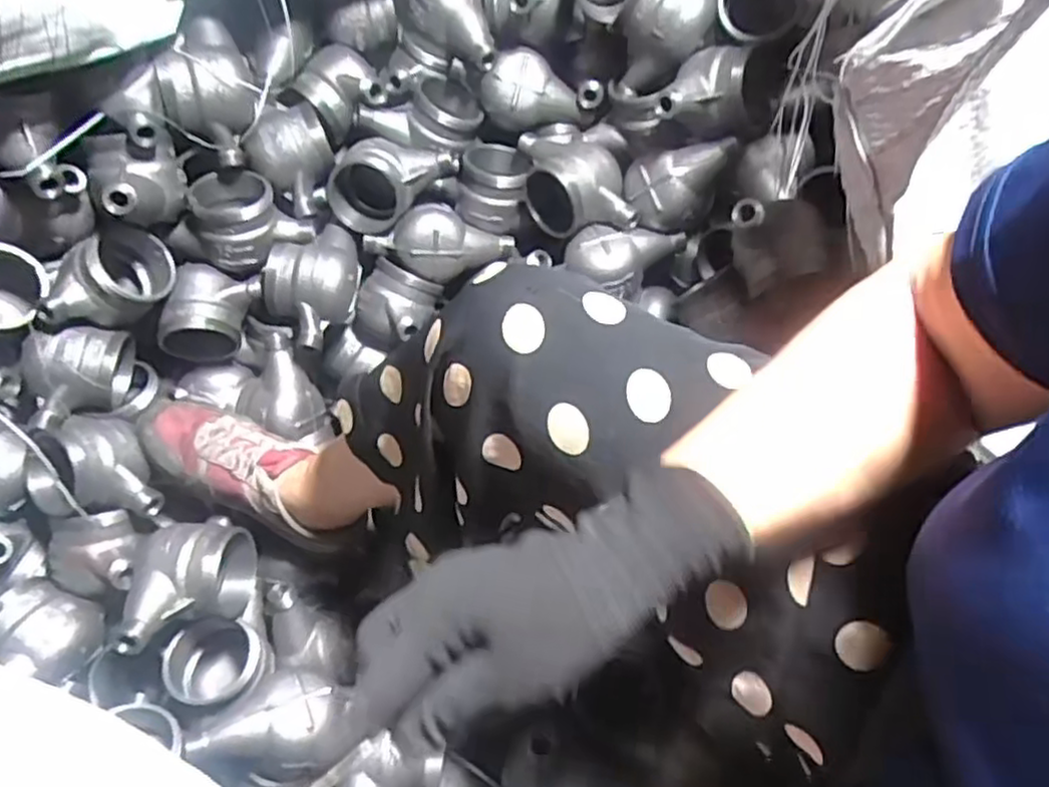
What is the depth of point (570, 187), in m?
0.721
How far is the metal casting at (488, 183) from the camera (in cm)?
80.9
